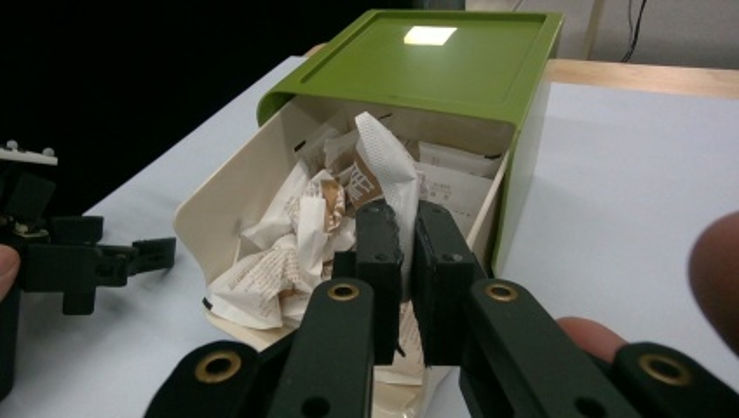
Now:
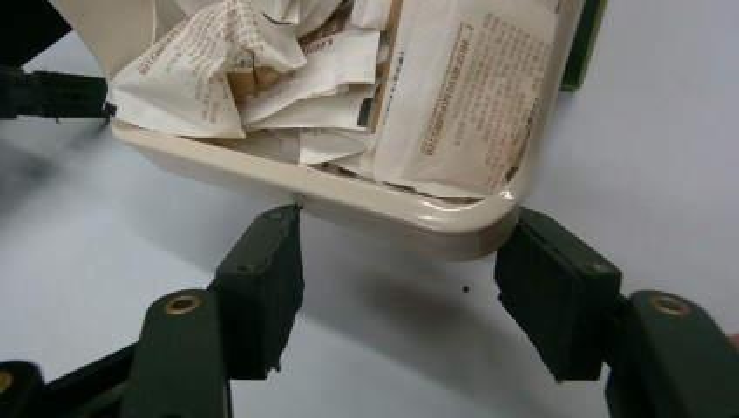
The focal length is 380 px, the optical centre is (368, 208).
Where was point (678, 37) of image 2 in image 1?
[558, 250]
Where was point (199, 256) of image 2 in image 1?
hidden
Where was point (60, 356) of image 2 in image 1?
out of view
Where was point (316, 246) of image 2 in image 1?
hidden
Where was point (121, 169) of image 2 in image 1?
[183, 312]
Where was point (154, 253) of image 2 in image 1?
hidden
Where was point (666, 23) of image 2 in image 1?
[552, 238]
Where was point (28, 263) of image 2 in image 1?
[115, 387]
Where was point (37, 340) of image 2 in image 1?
out of view
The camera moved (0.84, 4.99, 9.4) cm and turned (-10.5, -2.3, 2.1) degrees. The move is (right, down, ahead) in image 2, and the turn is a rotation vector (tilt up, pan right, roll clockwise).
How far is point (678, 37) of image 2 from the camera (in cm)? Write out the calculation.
Match in image 1: (558, 250)
Lens distortion: small
Without the rotation = (558, 250) rotated by (10.5, 2.3, -2.1) degrees = (577, 173)
Disparity in y = 173 − 37 = 136 px
Pixels from centre = 173 − 208 = -35 px
Depth = (focal length × move down − pixels from centre × move ahead) ÷ disparity = (380 × 4.99 − (-35) × 9.4) ÷ 136 = (1896.2 − (-329)) ÷ 136 = 2225.2 ÷ 136 = 16.4 cm
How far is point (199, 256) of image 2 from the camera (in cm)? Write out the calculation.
Match in image 1: hidden, so can't triangulate
Depth ≈ 15.7 cm
